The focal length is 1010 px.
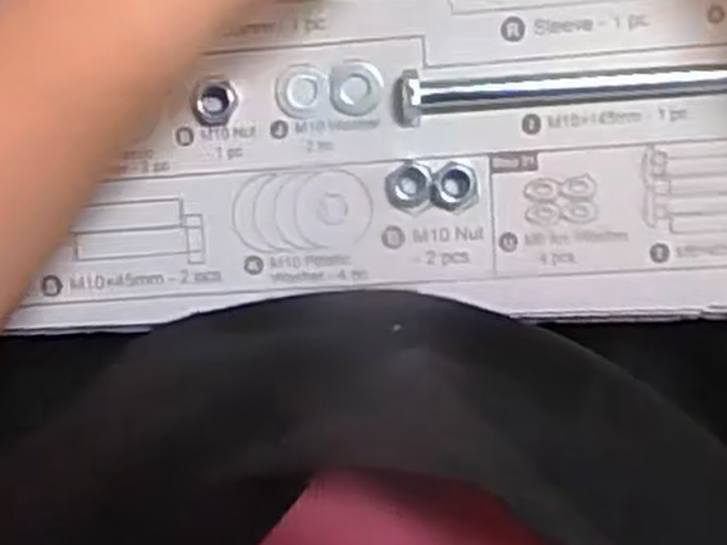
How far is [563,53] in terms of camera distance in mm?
384

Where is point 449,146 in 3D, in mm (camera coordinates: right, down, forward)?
(32, -48, 385)

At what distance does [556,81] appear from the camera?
38.4 cm

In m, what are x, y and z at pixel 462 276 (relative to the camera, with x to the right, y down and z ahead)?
(0.037, 0.002, 0.392)

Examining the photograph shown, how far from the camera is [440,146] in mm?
385

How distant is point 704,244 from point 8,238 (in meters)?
0.25

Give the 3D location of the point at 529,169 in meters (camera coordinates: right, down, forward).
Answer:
(0.062, -0.039, 0.388)

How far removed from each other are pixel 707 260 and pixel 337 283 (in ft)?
0.45

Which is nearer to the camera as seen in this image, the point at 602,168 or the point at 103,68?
the point at 103,68

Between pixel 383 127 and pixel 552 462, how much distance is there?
6.40 inches

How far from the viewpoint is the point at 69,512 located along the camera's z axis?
23.0cm

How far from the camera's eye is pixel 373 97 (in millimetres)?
386

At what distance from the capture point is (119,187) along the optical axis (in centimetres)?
38.1

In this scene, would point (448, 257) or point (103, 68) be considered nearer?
point (103, 68)

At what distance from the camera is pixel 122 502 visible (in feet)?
0.76

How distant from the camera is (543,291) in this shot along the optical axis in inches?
15.45

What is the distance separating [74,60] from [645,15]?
212 millimetres

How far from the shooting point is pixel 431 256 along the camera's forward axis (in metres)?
0.39

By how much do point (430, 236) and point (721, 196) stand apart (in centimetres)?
10.6

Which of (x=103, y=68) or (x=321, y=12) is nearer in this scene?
(x=103, y=68)

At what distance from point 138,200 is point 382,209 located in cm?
9.4
